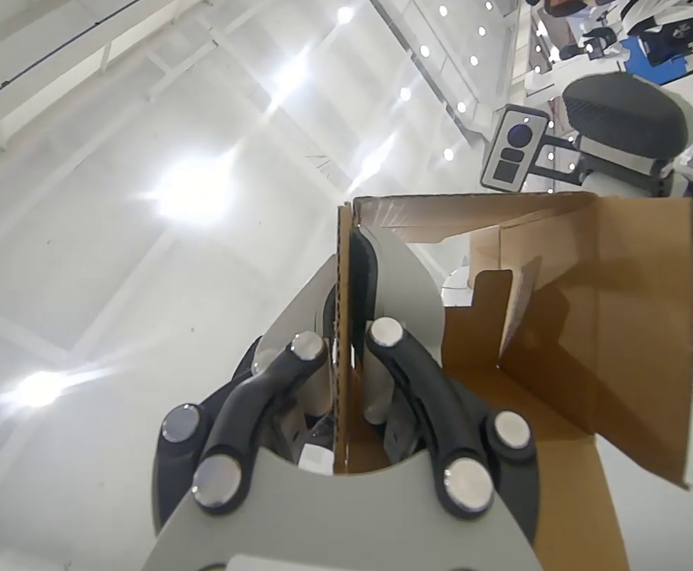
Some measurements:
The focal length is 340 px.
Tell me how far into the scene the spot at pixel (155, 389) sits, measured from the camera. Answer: 402.2 cm
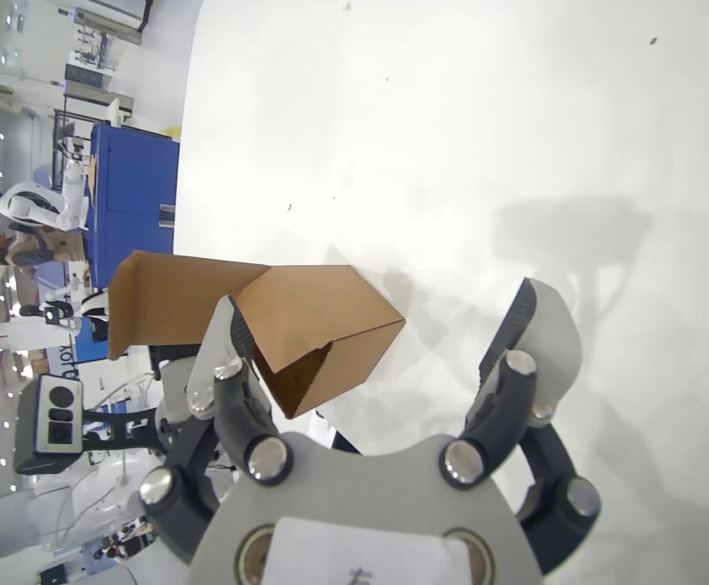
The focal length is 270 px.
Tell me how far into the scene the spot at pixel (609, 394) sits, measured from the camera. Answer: 13.7 cm
